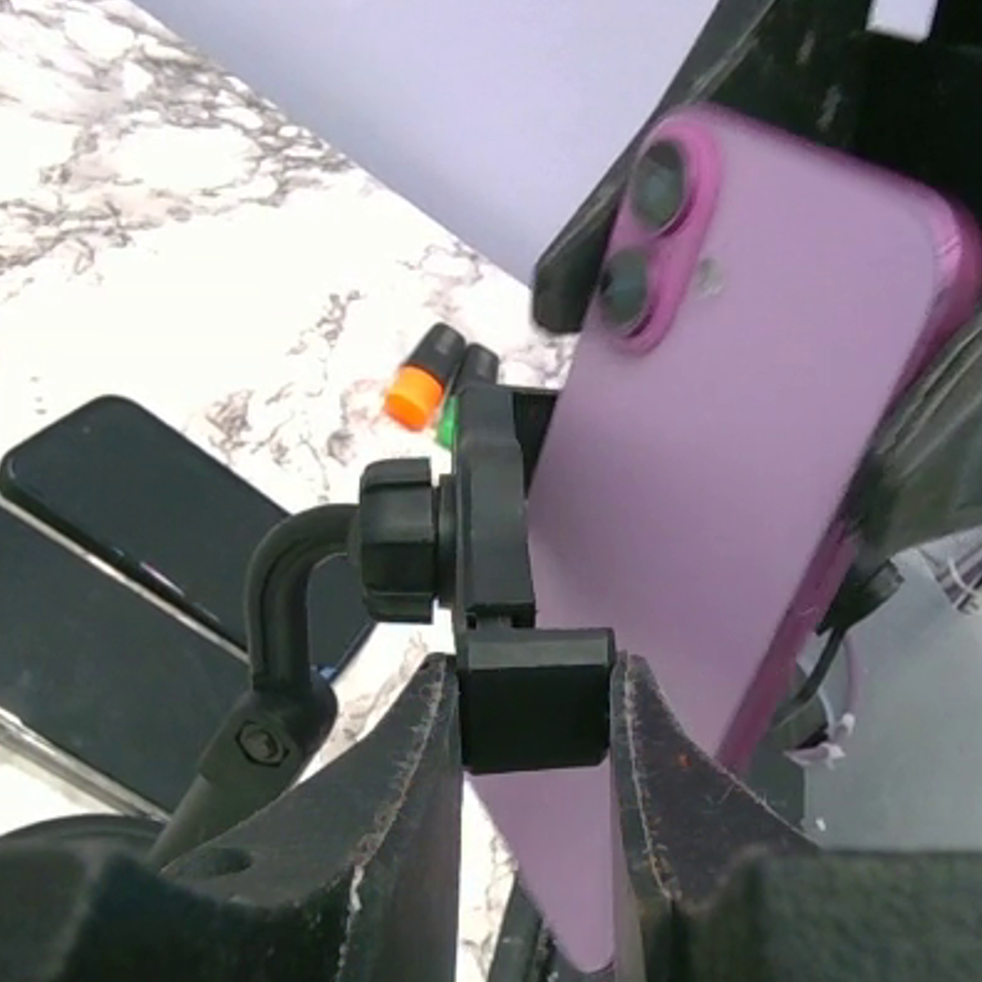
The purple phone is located 6.9 centimeters from the end effector's fingertips.
